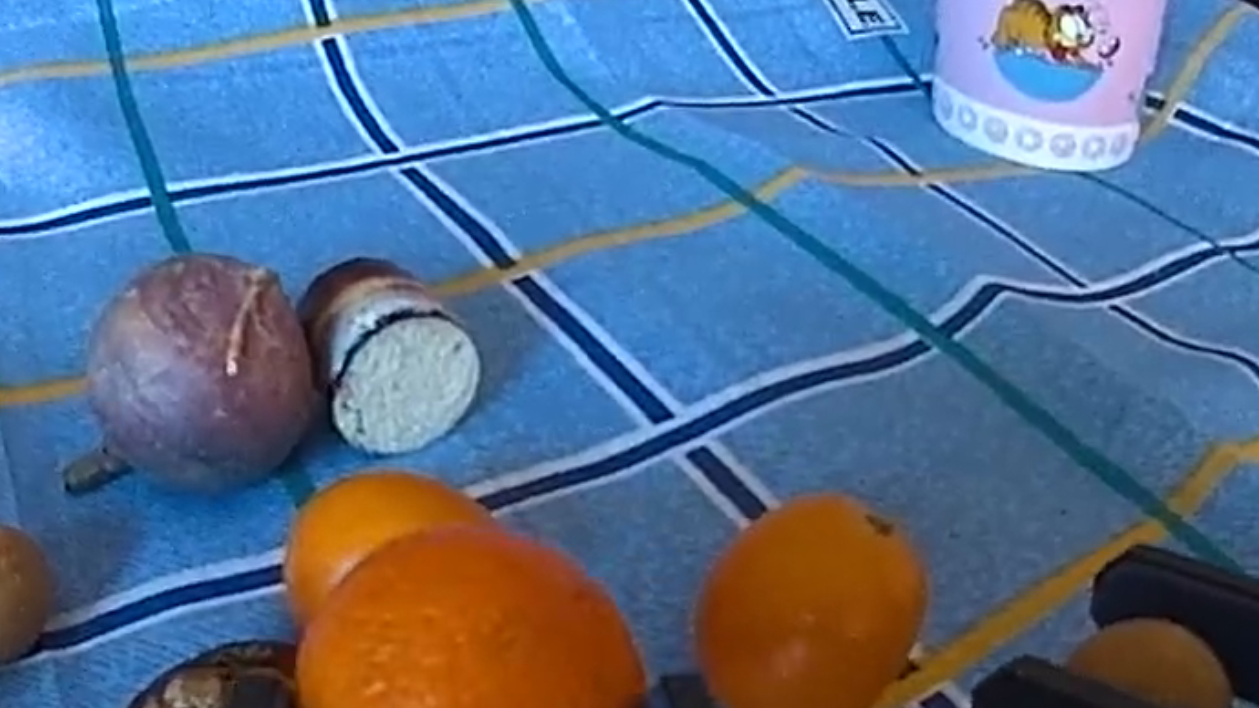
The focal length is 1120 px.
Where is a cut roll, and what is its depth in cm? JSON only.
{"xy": [402, 382], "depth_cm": 22.9}
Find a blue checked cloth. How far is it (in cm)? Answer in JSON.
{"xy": [867, 345], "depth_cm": 26.1}
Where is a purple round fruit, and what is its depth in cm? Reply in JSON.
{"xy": [196, 373], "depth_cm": 20.0}
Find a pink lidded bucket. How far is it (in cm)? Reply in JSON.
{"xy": [1050, 62], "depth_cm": 34.2}
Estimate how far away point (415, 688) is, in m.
0.109
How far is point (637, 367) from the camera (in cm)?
25.5
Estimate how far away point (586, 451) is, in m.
0.236
